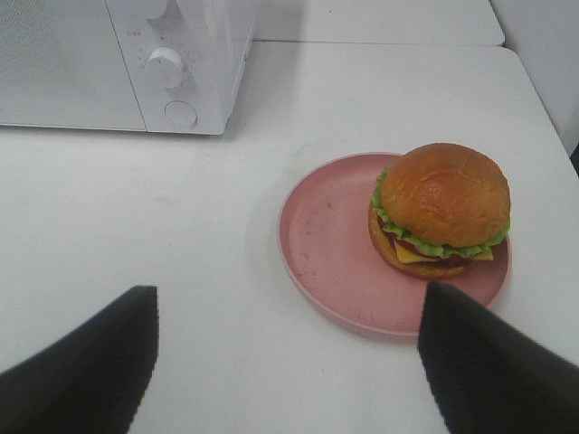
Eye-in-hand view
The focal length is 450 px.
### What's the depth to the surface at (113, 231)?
46.0 cm

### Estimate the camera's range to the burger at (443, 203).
35.2 cm

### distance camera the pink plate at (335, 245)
43.9 cm

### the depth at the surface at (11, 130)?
57.1 cm

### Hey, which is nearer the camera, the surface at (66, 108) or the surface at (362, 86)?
the surface at (66, 108)

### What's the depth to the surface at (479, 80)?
62.6 cm

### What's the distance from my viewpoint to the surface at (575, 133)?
55.5 cm

